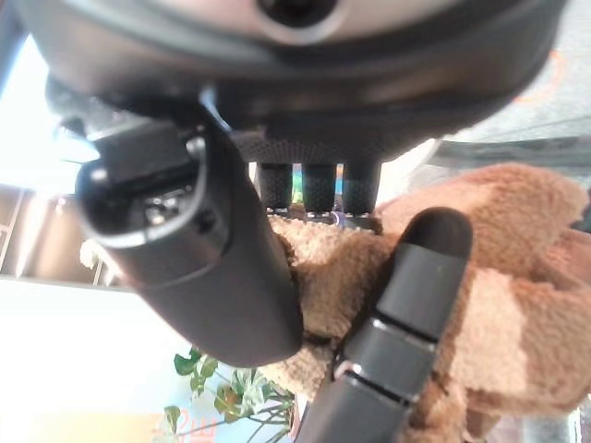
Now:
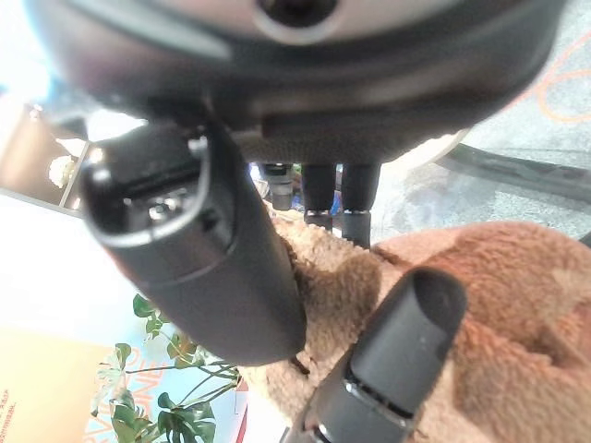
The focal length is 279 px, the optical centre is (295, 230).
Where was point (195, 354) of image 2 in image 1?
[242, 404]
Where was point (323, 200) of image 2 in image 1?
[323, 202]
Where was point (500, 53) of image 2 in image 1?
on the gripper
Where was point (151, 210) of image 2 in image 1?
moved
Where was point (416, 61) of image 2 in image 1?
on the gripper
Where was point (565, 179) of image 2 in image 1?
[561, 149]
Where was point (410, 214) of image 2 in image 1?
hidden
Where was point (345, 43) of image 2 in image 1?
on the gripper
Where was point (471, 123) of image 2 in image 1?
on the gripper
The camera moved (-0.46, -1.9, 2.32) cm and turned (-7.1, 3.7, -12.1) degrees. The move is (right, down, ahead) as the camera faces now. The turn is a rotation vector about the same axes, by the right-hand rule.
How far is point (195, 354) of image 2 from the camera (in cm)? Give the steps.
In image 1: (242, 404)
Lens distortion: small
With the camera's turn undone = (242, 404) rotated by (7.1, -3.7, 12.1) degrees = (197, 346)
Disparity in y = 346 − 354 = -8 px, too small to triangulate
Depth by eye ≈ 118.9 cm
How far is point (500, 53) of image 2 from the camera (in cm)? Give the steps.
In image 1: it moves with the camera, so can't triangulate
Depth by eye ≈ 4.8 cm
